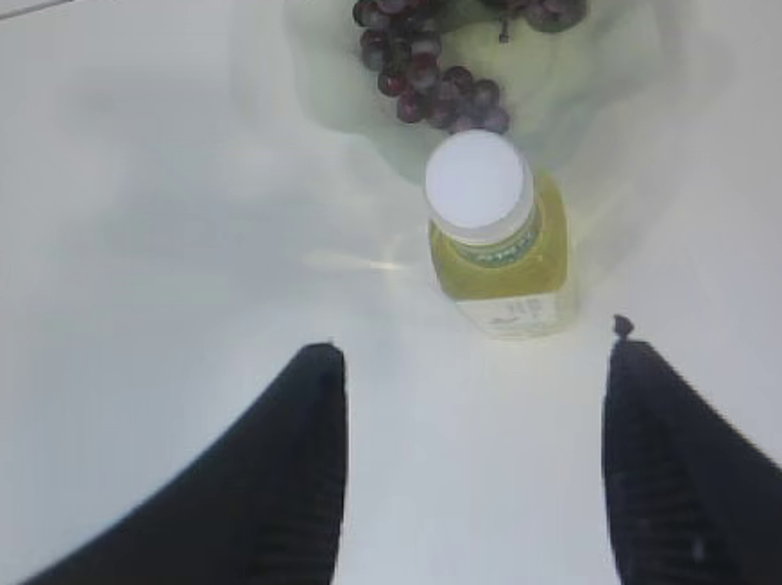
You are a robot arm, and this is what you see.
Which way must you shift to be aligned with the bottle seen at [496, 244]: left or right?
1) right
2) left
1
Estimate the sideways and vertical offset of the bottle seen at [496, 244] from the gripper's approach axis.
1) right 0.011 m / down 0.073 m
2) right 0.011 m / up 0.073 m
1
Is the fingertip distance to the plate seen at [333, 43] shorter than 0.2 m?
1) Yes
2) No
2
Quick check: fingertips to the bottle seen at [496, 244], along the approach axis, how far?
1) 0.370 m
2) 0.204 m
2
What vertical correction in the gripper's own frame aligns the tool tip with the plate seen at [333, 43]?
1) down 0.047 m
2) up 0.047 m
1
